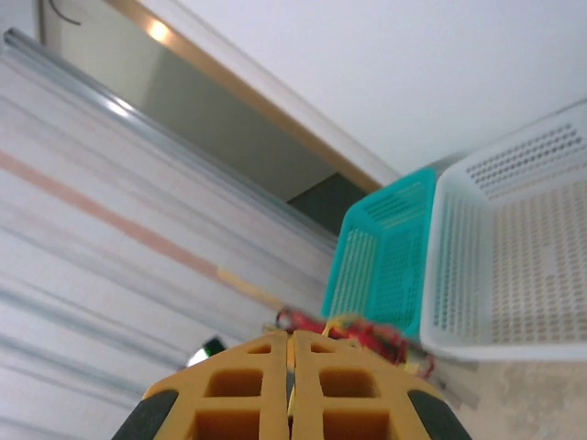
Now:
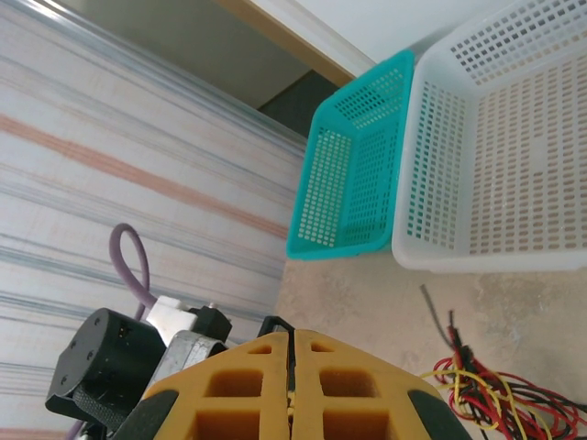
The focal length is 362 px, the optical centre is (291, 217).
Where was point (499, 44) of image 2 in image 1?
[506, 169]
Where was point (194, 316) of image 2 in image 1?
moved
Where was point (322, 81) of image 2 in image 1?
[346, 182]
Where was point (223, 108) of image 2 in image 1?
[263, 203]
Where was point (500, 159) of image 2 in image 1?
[515, 262]
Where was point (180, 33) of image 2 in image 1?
[219, 135]
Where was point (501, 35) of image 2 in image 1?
[507, 162]
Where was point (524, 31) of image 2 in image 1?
[526, 161]
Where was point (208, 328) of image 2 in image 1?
moved
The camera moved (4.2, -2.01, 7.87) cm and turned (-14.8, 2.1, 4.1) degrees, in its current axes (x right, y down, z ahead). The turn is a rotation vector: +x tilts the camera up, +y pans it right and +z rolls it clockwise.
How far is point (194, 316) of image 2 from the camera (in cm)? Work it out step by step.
Same point in image 1: it moved, so can't triangulate
Depth: about 17.9 cm
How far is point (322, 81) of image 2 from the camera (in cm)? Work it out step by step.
Same point in image 1: (346, 182)
Lens distortion: small
With the camera's turn undone = (346, 182) rotated by (14.8, -2.1, -4.1) degrees = (329, 80)
Parallax in x = 329 - 322 = 7 px, too small to triangulate
Depth: about 292.0 cm
